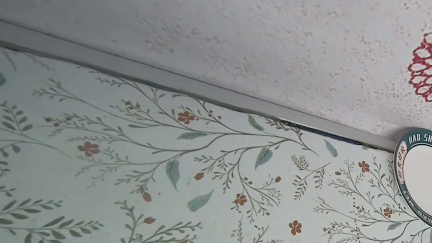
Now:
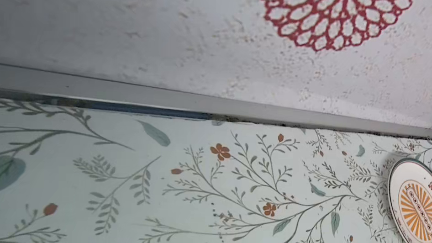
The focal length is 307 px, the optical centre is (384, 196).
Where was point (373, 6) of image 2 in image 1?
out of view
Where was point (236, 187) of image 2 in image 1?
[369, 192]
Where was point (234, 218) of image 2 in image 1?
[365, 211]
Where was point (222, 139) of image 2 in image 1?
[366, 159]
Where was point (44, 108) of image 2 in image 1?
[284, 126]
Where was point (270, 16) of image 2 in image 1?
[413, 81]
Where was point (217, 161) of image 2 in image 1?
[361, 172]
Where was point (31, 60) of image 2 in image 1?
[282, 100]
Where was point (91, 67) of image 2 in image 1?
[306, 106]
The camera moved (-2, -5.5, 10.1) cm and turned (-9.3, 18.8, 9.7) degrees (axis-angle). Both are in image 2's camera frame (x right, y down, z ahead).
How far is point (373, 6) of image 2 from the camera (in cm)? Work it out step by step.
Match in image 1: out of view, so can't triangulate
Estimated depth: about 34.1 cm
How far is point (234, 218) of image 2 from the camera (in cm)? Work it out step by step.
Match in image 1: (365, 211)
Lens distortion: small
Without the rotation = (365, 211) rotated by (9.3, -18.8, -9.7) degrees = (256, 172)
Parallax in y = 172 - 218 = -46 px
Pixels from centre = 172 - 196 = -24 px
Depth = (focal length * move down - pixels from centre * move ahead) / parallax = (307 * (-5.5) - (-24) * 10.1) / (-46) = (-1688.5 - (-242.4)) / (-46) = -1446.1 / (-46) = 31.4 cm
